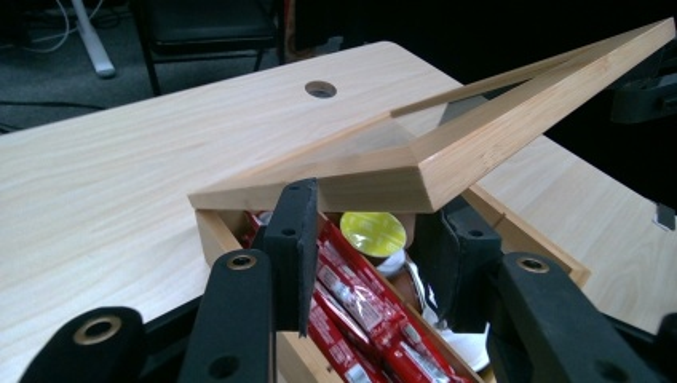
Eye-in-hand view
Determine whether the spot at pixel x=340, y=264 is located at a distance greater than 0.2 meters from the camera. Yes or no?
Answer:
Yes.
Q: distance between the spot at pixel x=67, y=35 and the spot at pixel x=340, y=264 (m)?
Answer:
2.024 meters.
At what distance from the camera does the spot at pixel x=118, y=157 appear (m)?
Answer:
0.379 meters.
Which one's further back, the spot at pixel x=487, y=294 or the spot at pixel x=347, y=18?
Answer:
The spot at pixel x=347, y=18.
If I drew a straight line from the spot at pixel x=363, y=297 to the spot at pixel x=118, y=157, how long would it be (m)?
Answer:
0.318 meters.
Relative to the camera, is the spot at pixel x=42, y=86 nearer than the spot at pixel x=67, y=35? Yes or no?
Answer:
Yes.
